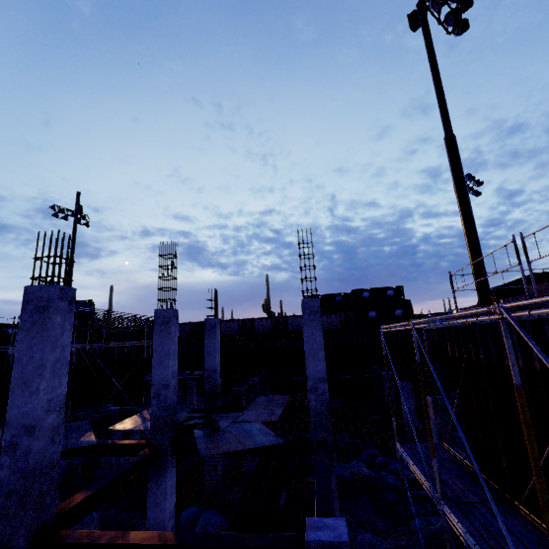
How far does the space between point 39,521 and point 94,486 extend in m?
1.86

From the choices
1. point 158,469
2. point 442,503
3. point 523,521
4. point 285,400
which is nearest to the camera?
point 523,521

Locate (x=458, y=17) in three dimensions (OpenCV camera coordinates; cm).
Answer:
(663, -925, 1103)

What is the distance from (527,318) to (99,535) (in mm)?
8273

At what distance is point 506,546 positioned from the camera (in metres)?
5.72

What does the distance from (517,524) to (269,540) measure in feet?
16.6

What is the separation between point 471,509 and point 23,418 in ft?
29.4

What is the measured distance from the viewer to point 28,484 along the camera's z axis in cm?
525

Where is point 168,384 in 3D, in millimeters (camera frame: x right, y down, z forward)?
(-3412, 3537, 10290)

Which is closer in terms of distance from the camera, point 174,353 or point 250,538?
point 250,538

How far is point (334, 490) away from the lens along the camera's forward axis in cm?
912

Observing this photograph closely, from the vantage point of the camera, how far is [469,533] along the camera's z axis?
615 centimetres

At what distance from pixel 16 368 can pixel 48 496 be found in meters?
2.26

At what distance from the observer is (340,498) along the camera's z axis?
13316 millimetres

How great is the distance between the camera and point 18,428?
17.9ft

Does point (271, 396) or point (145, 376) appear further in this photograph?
point (145, 376)

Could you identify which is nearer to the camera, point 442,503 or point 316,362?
point 442,503

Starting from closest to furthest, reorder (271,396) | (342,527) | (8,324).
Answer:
1. (342,527)
2. (271,396)
3. (8,324)

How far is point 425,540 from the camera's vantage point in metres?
9.32

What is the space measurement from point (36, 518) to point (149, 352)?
26235 mm

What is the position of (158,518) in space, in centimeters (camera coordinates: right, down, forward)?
(-340, 716, 956)

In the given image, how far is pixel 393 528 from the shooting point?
1161 centimetres

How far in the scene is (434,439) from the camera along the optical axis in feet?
45.3
